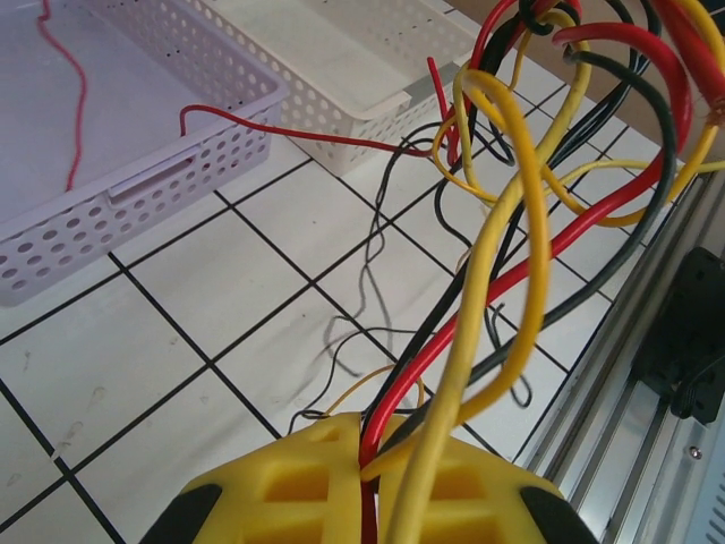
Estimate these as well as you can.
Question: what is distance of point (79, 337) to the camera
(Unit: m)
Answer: 0.298m

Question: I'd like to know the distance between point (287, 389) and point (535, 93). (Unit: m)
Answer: 0.501m

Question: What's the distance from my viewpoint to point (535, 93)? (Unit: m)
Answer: 0.581m

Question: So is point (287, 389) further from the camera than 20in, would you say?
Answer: no

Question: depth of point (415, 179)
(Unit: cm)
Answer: 44.7cm

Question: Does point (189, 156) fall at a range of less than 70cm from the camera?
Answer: yes

